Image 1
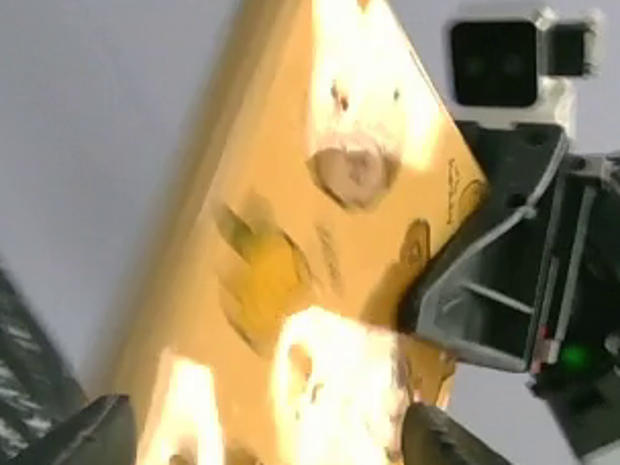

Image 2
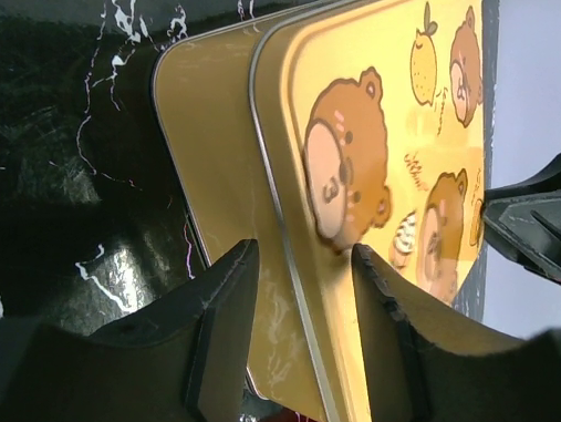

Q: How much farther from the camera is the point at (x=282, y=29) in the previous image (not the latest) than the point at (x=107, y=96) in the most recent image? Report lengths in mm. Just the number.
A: 48
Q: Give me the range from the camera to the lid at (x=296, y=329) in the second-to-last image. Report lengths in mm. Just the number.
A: 209
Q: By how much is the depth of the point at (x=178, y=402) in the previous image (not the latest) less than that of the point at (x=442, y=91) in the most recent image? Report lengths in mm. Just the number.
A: 32
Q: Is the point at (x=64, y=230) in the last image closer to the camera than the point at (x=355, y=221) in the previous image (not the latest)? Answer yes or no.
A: yes
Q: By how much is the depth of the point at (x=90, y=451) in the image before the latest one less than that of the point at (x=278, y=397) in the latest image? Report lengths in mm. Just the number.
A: 71
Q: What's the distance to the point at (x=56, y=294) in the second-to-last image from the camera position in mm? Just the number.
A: 809
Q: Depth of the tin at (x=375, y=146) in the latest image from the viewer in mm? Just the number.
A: 154
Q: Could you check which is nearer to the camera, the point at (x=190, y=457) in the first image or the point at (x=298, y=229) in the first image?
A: point at (x=190, y=457) in the first image
